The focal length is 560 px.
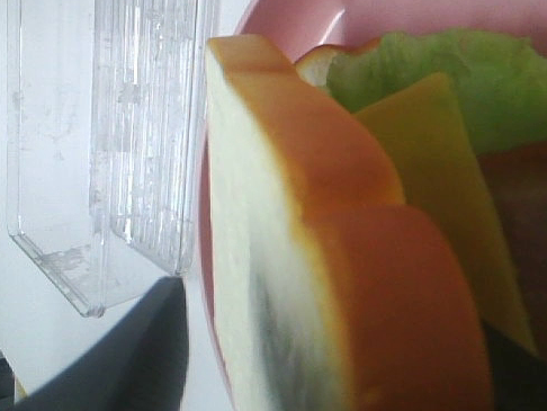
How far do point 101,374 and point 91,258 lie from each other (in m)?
0.25

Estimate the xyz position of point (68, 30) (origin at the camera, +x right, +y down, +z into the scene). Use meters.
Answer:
(-0.126, -0.107, 0.342)

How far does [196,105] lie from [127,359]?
194 mm

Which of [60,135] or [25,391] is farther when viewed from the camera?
[25,391]

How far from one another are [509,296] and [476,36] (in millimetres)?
59

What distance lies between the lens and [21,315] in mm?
513

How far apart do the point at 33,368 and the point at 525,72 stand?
0.49 metres

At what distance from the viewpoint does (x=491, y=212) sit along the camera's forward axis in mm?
118

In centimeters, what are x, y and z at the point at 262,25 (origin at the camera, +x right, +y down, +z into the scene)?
(-0.4, -6.1, 18.8)

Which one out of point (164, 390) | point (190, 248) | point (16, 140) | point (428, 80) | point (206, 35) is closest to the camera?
point (164, 390)

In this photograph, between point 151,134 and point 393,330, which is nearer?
point 393,330

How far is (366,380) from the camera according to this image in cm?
6.5

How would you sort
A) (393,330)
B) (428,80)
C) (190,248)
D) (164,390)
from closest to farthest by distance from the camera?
1. (393,330)
2. (164,390)
3. (428,80)
4. (190,248)

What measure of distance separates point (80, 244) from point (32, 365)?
0.21m

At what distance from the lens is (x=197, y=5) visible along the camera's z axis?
260 mm

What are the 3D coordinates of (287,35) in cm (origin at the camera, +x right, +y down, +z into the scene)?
(0.5, -5.9, 19.1)

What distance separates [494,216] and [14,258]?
0.49 m

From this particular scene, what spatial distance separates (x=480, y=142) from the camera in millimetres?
125

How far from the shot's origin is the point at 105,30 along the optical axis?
284 mm

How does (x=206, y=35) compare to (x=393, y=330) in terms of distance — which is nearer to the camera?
(x=393, y=330)

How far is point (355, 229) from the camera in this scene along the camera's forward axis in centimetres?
7.1

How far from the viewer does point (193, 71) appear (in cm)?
26.6

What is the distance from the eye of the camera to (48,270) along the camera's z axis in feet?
0.98
